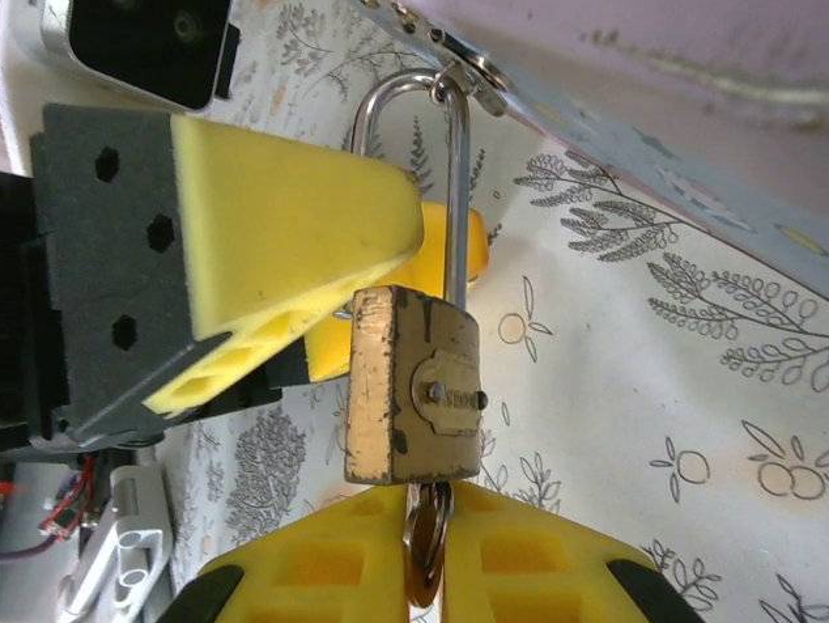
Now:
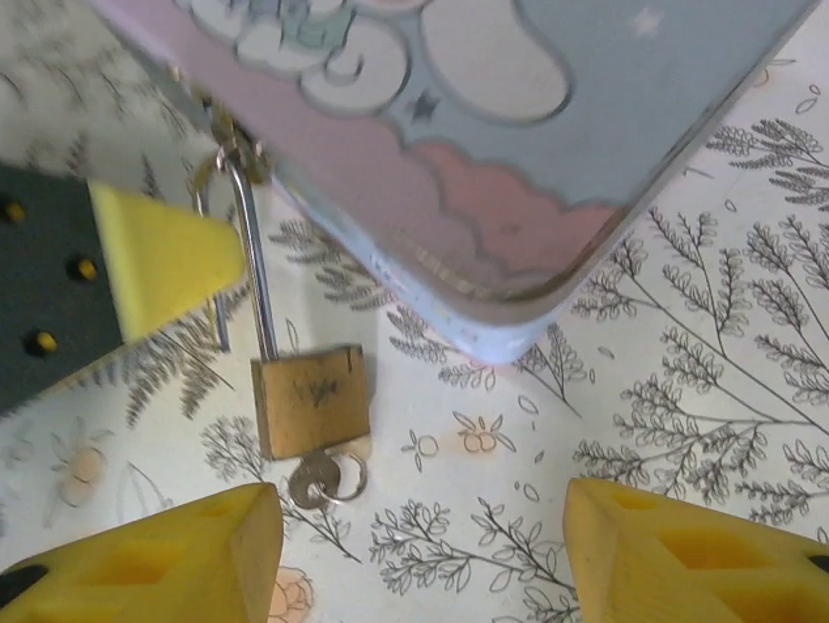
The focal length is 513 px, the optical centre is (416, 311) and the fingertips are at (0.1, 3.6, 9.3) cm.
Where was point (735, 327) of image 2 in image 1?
out of view
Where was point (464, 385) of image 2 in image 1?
[767, 379]
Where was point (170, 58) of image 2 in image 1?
out of view
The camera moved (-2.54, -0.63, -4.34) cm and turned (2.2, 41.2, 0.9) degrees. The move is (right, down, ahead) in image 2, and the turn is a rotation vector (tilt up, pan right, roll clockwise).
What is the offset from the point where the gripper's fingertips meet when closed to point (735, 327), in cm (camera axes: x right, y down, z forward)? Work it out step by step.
In image 1: out of view, so can't triangulate
Depth by eye ~ 14.4 cm
Right of the camera ~ 9.1 cm
Down from the camera ~ 0.5 cm
Offset = (right, down, depth) - fingertips = (9.1, 0.5, 14.4) - (0.1, 3.6, 9.3) = (9.0, -3.1, 5.1) cm
Is that point where the fingertips would close? no
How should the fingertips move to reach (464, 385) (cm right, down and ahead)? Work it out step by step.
In image 1: (767, 379)
Lens distortion: small
With the camera's turn undone = (767, 379) rotated by (-2.2, -41.2, -0.9) degrees = (356, 385)
Disparity in x = 356 - 464 = -108 px
Pixels from centre = 356 - 416 = -60 px
Depth = (focal length * move right - pixels from centre * move ahead) / disparity = (513 * (-2.54) - (-60) * (-4.34)) / (-108) = (-1303.02 - 260.4) / (-108) = -1563.42 / (-108) = 14.5 cm
Right of the camera = (x - centre x) * depth / focal length = (464 - 416) * 14.5 / 513 = 1.4 cm
Down from the camera = (y - centre y) * depth / focal length = (385 - 311) * 14.5 / 513 = 2.1 cm
Offset = (right, down, depth) - fingertips = (1.4, 2.1, 14.5) - (0.1, 3.6, 9.3) = (1.3, -1.5, 5.2) cm
Is that point where the fingertips would close? no
